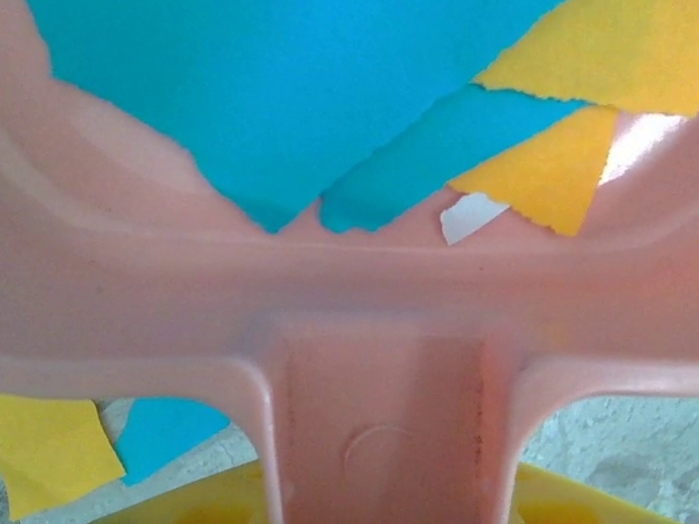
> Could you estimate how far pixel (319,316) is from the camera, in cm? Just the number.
6.1
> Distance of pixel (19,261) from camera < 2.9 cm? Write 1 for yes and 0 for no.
0
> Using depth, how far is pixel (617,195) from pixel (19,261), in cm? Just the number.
8.5
